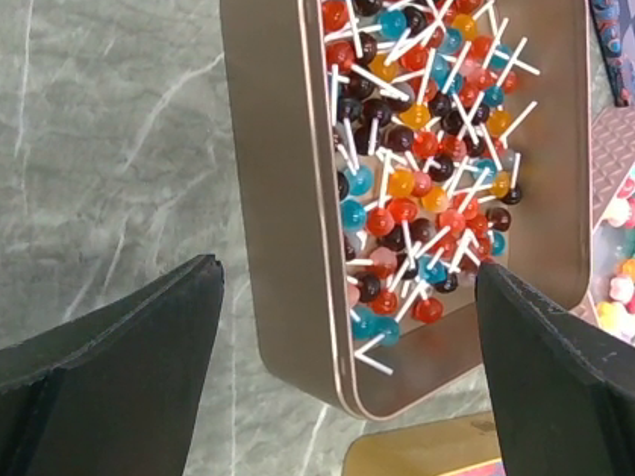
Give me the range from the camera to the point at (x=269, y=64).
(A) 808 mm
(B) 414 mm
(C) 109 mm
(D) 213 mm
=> D
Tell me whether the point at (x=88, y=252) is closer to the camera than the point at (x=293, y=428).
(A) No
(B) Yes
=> B
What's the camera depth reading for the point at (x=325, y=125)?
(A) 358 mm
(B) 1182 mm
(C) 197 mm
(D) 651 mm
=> C
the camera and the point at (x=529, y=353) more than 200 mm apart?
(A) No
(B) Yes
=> A
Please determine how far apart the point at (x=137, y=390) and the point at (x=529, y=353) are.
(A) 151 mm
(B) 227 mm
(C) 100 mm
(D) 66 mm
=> D
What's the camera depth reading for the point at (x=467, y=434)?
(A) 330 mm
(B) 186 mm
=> A
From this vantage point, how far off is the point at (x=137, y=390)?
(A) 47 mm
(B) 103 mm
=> B
